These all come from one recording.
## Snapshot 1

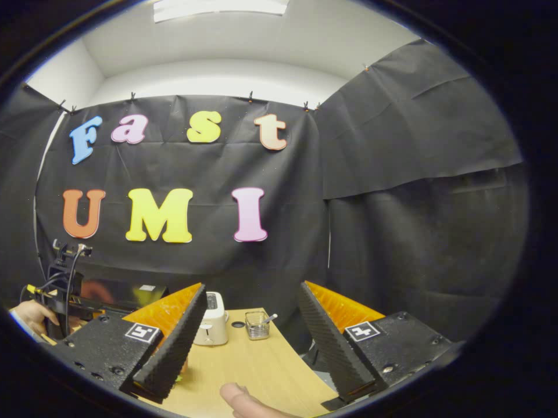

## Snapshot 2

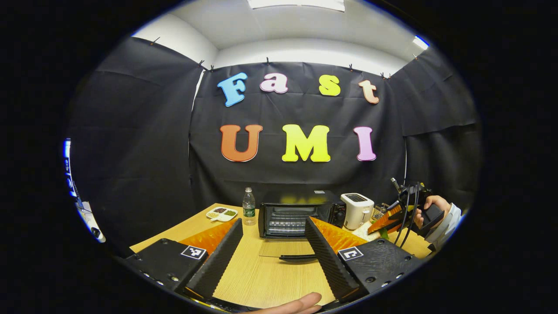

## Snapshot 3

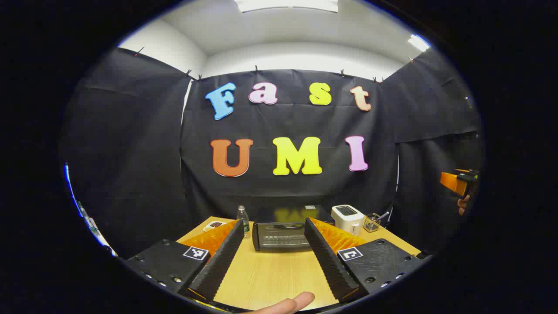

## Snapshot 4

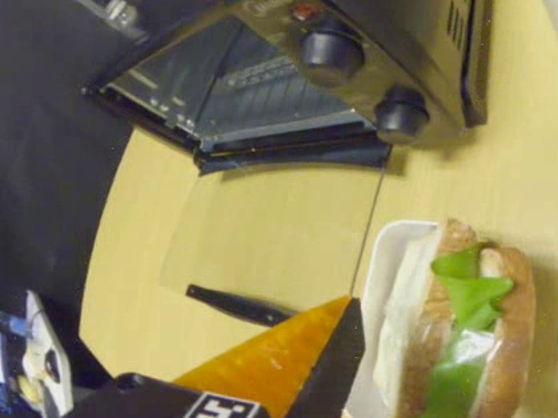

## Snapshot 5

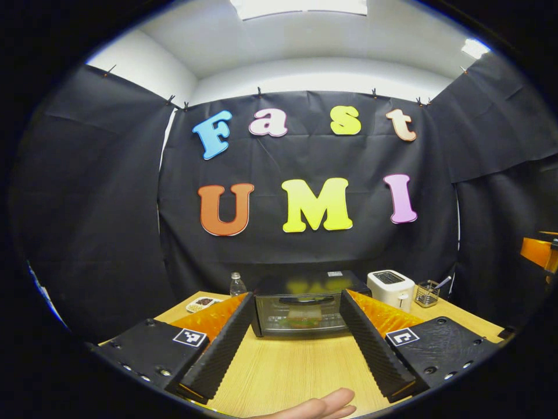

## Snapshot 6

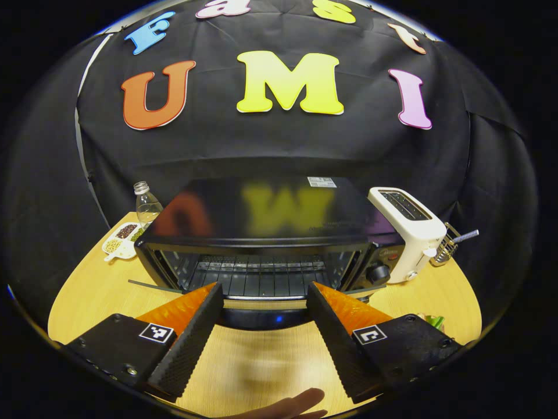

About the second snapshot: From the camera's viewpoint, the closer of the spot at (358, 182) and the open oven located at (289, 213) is the open oven located at (289, 213).
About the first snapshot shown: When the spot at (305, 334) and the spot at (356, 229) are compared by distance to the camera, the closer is the spot at (356, 229).
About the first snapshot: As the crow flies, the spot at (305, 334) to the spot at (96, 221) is 57.8 inches.
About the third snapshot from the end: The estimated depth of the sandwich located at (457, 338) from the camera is 5.7 inches.
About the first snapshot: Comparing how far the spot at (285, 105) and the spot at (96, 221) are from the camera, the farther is the spot at (285, 105).
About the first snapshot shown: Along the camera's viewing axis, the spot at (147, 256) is 29.1 inches out.
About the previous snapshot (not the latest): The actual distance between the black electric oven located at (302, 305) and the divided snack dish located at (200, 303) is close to 18.9 inches.
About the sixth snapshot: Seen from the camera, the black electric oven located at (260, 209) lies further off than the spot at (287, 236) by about 1.8 inches.
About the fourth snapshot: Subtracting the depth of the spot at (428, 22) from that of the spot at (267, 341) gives -4.0 inches.
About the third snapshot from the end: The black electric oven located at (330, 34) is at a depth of 7.9 inches.
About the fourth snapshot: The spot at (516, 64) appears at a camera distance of 11.1 inches.
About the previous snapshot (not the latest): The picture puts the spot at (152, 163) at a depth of 33.3 inches.
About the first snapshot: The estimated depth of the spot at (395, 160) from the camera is 23.4 inches.
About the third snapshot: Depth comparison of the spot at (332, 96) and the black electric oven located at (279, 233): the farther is the spot at (332, 96).
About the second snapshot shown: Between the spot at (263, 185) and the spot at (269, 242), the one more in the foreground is the spot at (269, 242).
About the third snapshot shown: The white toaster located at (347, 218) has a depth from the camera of 20.4 inches.
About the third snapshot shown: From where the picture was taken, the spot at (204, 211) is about 35.6 inches away.
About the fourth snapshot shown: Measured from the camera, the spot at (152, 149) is 32.9 inches away.
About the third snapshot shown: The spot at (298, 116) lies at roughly 37.9 inches from the camera.
